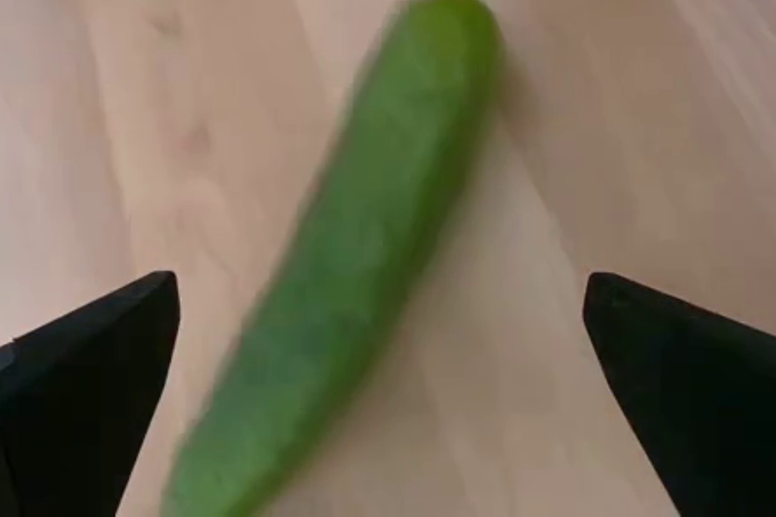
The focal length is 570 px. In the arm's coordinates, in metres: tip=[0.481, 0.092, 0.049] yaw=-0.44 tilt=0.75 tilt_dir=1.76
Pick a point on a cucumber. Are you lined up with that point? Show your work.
Cucumber: at (343, 262)
Spot straight below the gripper: (460, 316)
Gap right in the image ~ -0.017 m
Gap up in the image ~ 0.012 m
Image right, in the arm's axes = (cos(yaw), sin(yaw)) = (cos(-0.44), sin(-0.44)) = (0.905, -0.426)
Image up, in the arm's axes = (-sin(yaw), cos(yaw)) = (0.426, 0.905)
Move = gap right * image right + gap up * image up = -0.017 * (0.905, -0.426) + 0.012 * (0.426, 0.905) = (-0.010, 0.018) m
Goal = tip + move = (0.481, 0.092) + (-0.010, 0.018) = (0.471, 0.110) m
Length of the move = sqrt((-0.010)**2 + 0.018**2) = 0.021 m
Lined up (within 0.02 m)? 0.021 >= 0.02, so no
